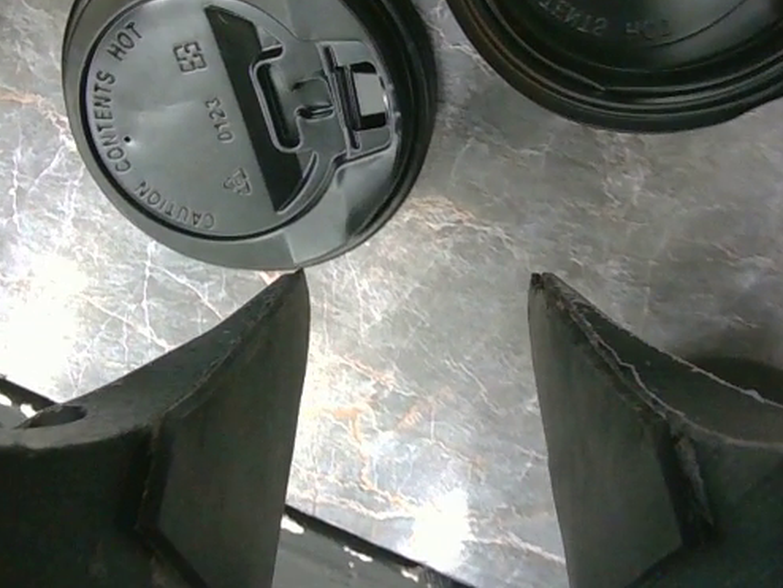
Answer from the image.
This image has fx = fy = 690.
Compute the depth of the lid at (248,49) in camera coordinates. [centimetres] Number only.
15.0
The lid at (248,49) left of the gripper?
yes
